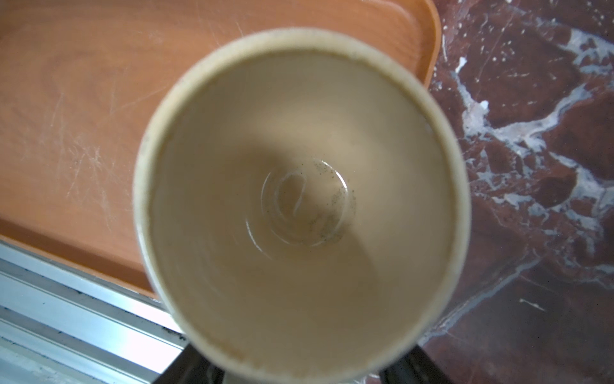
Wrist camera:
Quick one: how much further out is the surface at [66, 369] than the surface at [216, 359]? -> 9.8 cm
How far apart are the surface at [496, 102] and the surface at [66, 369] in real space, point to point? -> 34.0 cm
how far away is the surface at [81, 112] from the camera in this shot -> 15.2 cm
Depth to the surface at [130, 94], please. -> 15.0 cm
